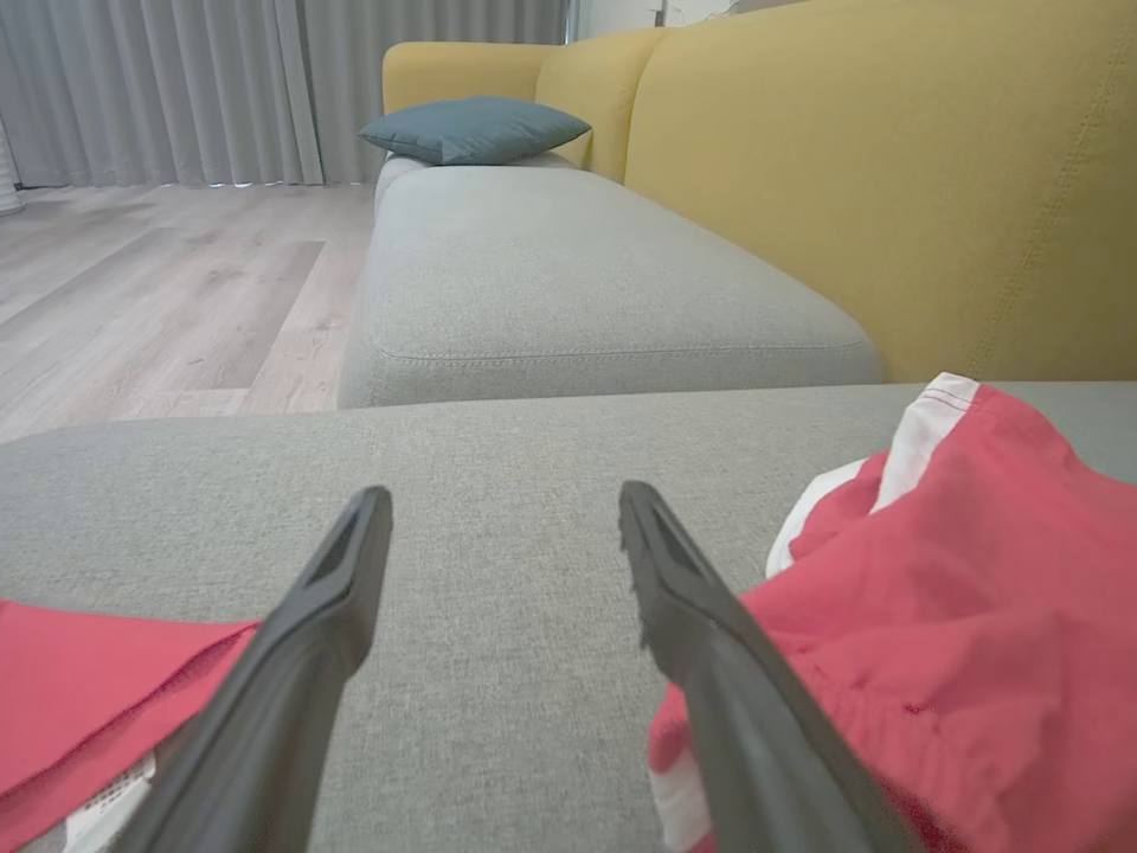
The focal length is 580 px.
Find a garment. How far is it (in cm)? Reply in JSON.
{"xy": [946, 661], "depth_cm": 11.6}
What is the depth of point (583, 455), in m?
0.310
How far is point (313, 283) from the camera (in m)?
1.755
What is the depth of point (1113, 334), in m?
0.526
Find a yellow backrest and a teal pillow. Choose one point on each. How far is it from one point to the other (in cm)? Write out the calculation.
Yellow backrest: at (978, 158), depth ~ 52.2 cm
Teal pillow: at (479, 132), depth ~ 146.3 cm
Offset across the image ~ 74.1 cm
Depth offset = 146.3 - 52.2 = 94.1 cm
Total distance = sqrt(offset across the image**2 + depth offset**2) = sqrt(74.1**2 + 94.1**2) = 119.8 cm
